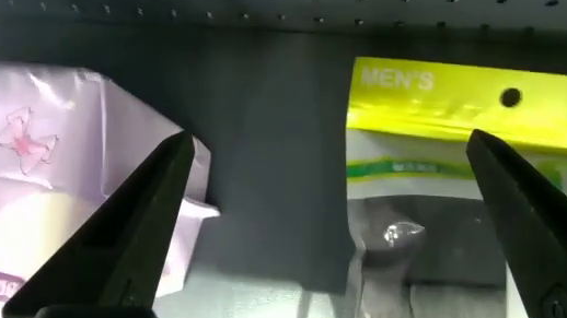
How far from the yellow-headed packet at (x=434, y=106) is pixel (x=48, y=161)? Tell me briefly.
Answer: approx 17.1 cm
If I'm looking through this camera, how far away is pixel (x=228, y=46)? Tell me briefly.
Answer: Approximately 24.3 cm.
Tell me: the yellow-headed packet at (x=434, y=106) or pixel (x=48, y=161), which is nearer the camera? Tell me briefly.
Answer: Pixel (x=48, y=161) is nearer.
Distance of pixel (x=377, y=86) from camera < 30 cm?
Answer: Yep
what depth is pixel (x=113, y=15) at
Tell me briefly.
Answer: Around 26.0 cm.
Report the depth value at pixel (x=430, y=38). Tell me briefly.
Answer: 22.2 cm from the camera.
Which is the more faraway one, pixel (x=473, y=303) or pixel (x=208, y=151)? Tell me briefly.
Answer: Pixel (x=208, y=151) is further away.
